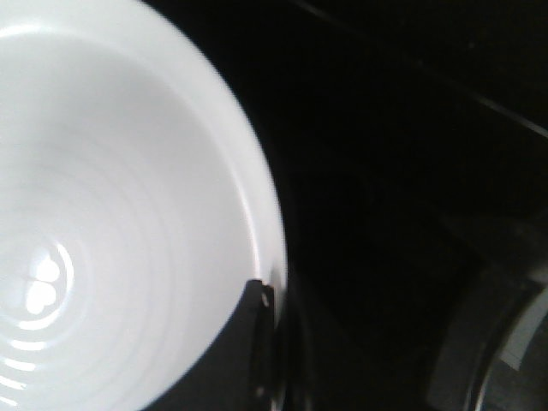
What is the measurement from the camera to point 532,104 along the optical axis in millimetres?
131

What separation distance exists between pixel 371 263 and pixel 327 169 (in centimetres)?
3.3

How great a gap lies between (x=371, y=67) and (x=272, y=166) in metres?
0.045

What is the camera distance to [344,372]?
7.1 centimetres

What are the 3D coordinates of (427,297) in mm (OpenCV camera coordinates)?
(48, 32, 131)

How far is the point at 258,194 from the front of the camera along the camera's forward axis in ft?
0.370

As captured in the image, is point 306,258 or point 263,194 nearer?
point 263,194

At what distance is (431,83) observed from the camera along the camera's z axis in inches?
5.31

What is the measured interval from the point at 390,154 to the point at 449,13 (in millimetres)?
48

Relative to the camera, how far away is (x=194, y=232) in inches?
4.85

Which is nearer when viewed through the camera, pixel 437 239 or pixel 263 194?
pixel 263 194

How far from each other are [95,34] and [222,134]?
47 millimetres

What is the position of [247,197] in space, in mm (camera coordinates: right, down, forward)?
(-6, 0, 115)

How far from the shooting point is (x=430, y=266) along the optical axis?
5.19 inches

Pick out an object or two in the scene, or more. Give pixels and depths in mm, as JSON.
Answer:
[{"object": "plate", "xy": [38, 287], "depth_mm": 135}]

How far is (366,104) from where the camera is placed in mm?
137

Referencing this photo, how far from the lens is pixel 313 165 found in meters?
0.139
